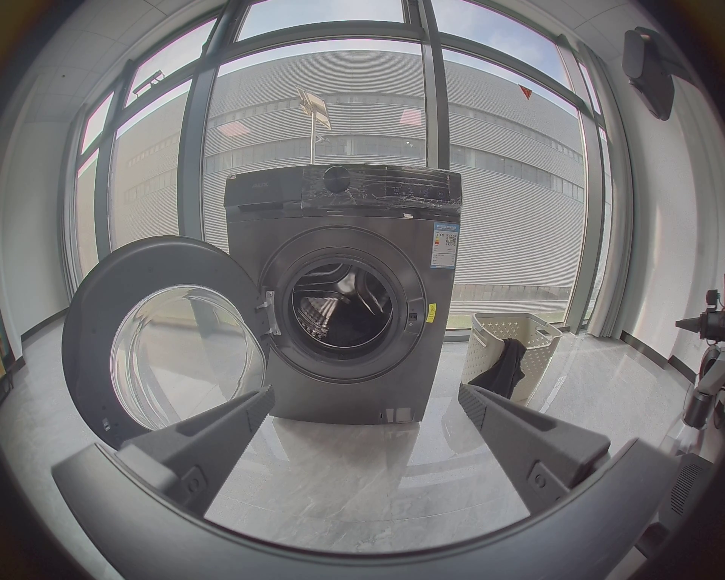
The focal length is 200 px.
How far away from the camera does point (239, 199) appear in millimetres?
403

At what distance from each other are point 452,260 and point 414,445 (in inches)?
24.88

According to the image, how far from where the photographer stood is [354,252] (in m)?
0.464

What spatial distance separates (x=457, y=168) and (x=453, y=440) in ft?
4.345

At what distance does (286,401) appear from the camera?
610 mm

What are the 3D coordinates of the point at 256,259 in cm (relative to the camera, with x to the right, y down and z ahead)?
(-26.7, -7.7, 46.2)

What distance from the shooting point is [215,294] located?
336 millimetres

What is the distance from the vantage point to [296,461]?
1.621 feet

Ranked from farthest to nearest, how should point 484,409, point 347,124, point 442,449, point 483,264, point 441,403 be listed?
point 483,264 → point 347,124 → point 441,403 → point 442,449 → point 484,409

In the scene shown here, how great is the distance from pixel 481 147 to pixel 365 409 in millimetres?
1473

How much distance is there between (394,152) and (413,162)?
11.5 centimetres

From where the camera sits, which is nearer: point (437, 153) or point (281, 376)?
point (281, 376)

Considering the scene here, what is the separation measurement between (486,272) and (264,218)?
126.3 cm

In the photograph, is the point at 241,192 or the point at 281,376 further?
the point at 281,376

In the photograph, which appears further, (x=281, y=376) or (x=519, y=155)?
(x=519, y=155)

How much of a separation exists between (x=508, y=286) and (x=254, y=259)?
1.470 metres

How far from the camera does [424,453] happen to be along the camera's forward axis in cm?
53.1

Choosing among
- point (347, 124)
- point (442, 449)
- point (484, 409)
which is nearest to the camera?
point (484, 409)

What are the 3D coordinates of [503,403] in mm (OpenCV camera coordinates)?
(61, 49, 66)

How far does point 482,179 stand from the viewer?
96.3 centimetres

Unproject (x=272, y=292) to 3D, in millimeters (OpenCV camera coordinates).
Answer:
(-236, 7, 494)

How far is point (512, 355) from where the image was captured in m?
0.556

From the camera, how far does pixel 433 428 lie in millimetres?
626
